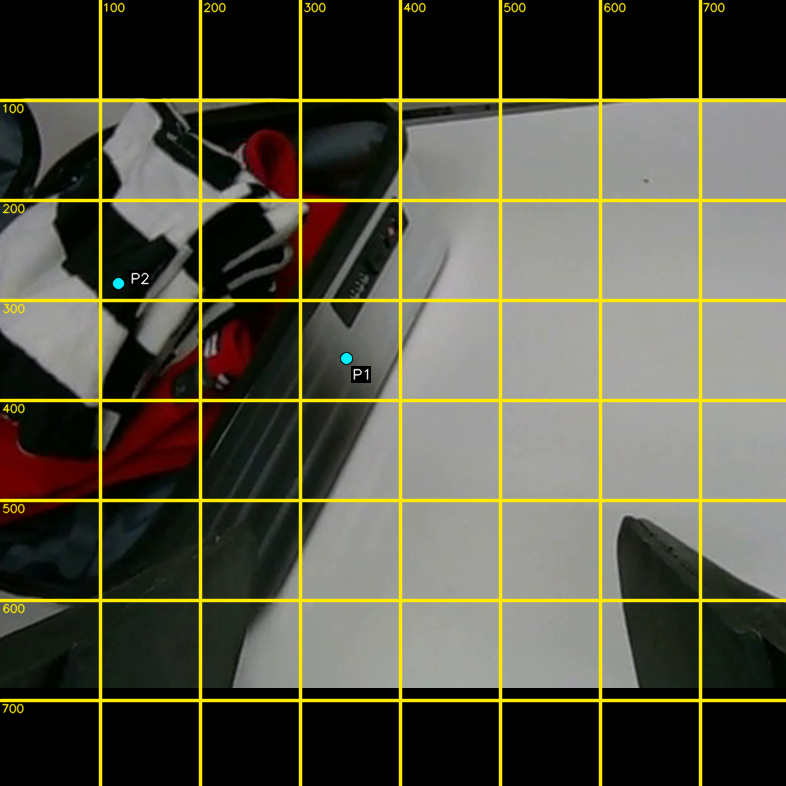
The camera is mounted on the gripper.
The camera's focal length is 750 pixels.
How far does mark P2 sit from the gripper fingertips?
38.6 cm
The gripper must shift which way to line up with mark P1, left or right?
left
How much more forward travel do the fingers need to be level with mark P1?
27.6 cm
